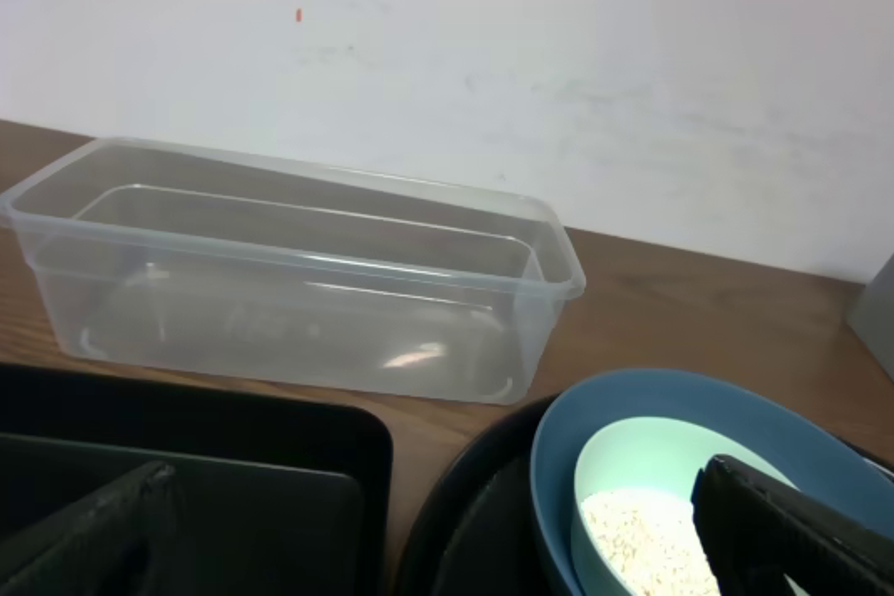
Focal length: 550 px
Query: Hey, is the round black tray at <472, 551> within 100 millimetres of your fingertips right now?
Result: no
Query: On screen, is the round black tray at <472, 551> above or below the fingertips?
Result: The round black tray at <472, 551> appears below the fingertips in the picture.
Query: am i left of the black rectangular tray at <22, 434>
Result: no
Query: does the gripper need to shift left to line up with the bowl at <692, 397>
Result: no
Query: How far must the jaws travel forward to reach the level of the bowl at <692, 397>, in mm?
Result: Still 193 millimetres.
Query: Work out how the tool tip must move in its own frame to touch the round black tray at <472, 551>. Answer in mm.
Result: In the end effector's frame, the offset from the fingertips to the round black tray at <472, 551> is 16 millimetres to the right, 153 millimetres down and 109 millimetres forward.
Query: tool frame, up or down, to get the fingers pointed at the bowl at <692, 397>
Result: In gripper coordinates, pointing straight at the bowl at <692, 397> requires the gripper to move down.
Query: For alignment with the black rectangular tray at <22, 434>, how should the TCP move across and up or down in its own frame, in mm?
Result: Shift 212 millimetres to the left and 111 millimetres down.
